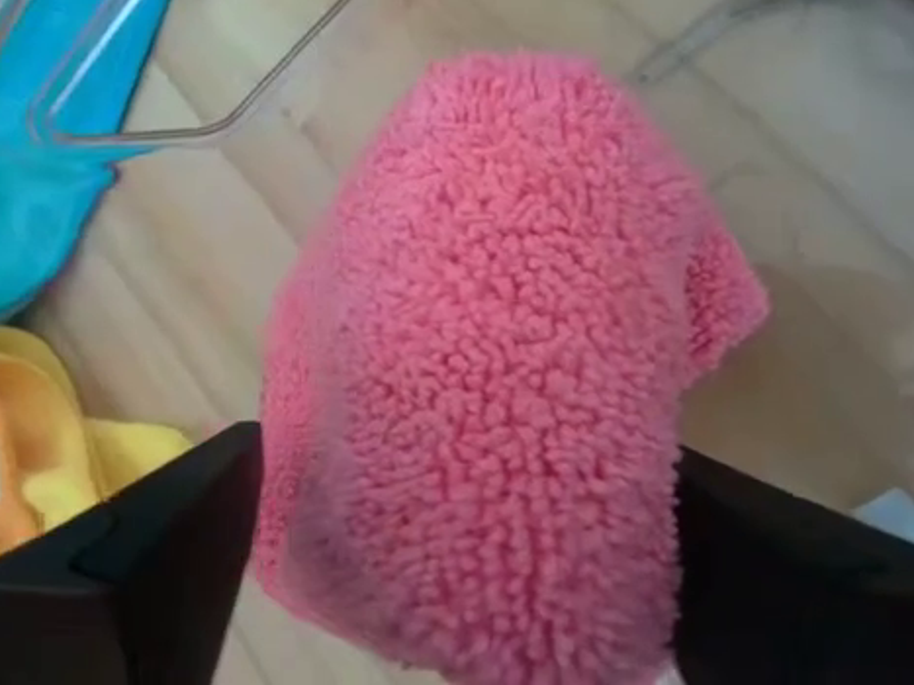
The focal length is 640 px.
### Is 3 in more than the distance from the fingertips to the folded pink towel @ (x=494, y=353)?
yes

